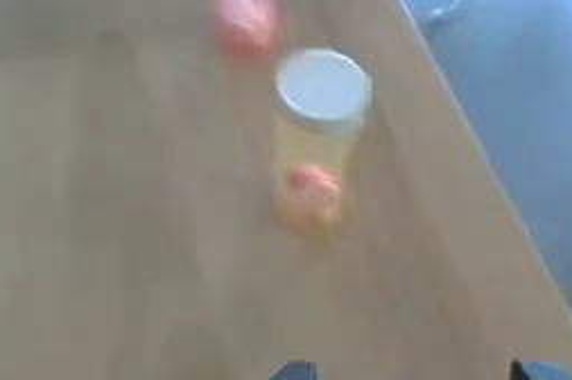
[INFO] the bottle located at (324,82) range from camera: 21.1 cm
[INFO] the bottle located at (324,82) width across: 2.5 cm
